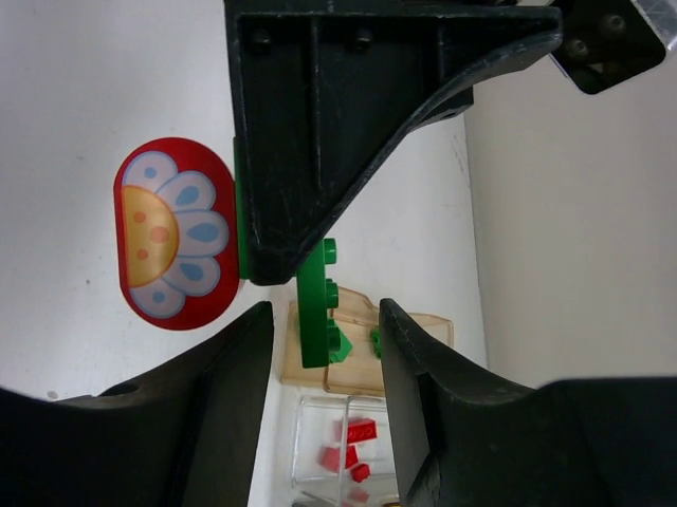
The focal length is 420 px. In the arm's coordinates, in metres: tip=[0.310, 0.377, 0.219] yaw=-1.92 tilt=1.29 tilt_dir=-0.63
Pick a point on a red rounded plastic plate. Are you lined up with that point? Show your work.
Red rounded plastic plate: at (175, 233)
Going straight down, the gripper lands at: (325, 310)
Offset right in the picture: about -0.050 m
Offset up in the picture: about 0.021 m
Picture right, in the arm's axes = (cos(yaw), sin(yaw)) = (cos(-1.92), sin(-1.92)) = (-0.342, -0.940)
Picture up, in the arm's axes = (-sin(yaw), cos(yaw)) = (0.940, -0.342)
Move = offset right * picture right + offset up * picture up = -0.050 * (-0.342, -0.940) + 0.021 * (0.940, -0.342) = (0.037, 0.040) m
Target = tip + move = (0.310, 0.377) + (0.037, 0.040) = (0.347, 0.417) m
Distance to move = sqrt(0.037^2 + 0.040^2) = 0.054 m
Lined up (within 0.02 m)? 0.054 >= 0.02, so no
